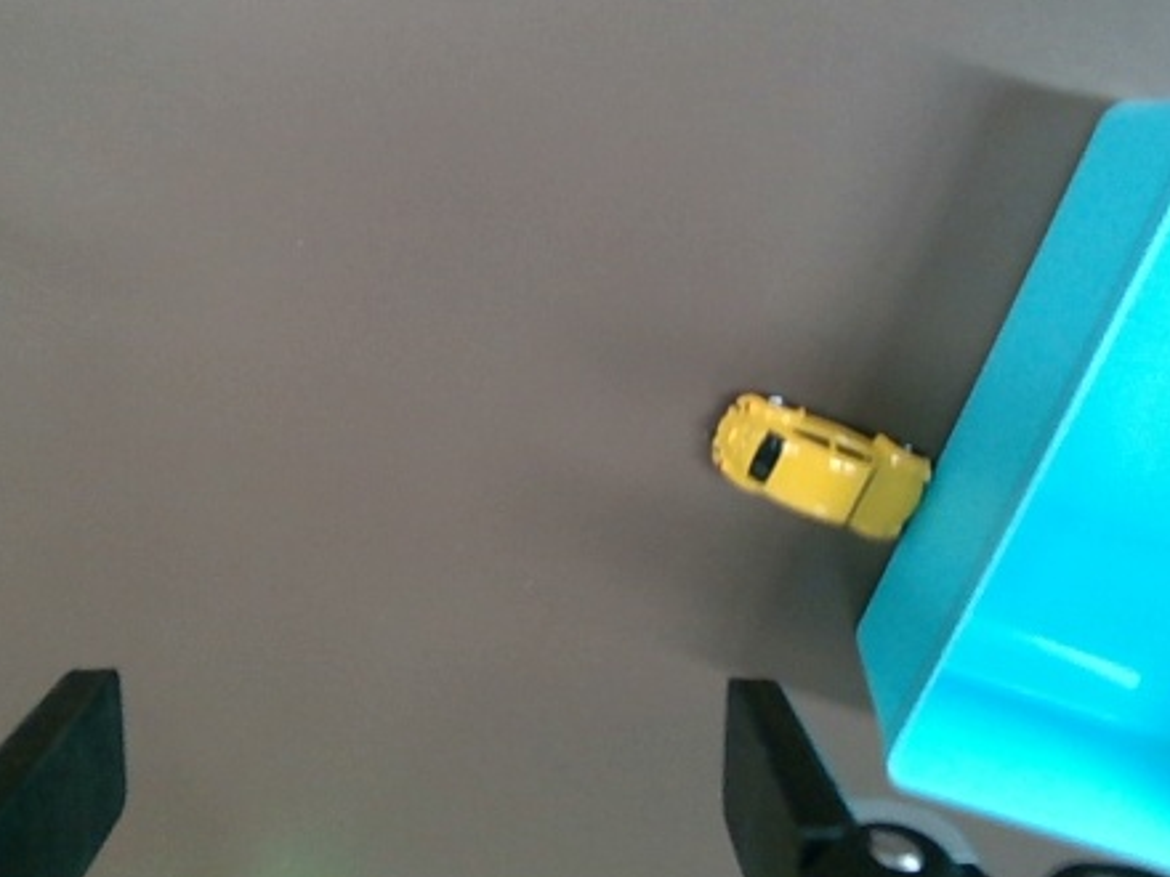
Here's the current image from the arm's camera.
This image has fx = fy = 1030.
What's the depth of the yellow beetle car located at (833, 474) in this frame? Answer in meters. The camera is 0.494 meters from the yellow beetle car located at (833, 474).
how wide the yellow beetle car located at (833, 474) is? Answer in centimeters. I'd put it at 4.7 centimeters.
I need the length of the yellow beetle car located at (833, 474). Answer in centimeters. Maybe 10.6 centimeters.
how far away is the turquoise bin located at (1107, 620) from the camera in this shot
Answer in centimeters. 54.1 centimeters from the camera.
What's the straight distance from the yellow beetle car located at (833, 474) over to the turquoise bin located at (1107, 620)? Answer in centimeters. 18.9 centimeters or so.
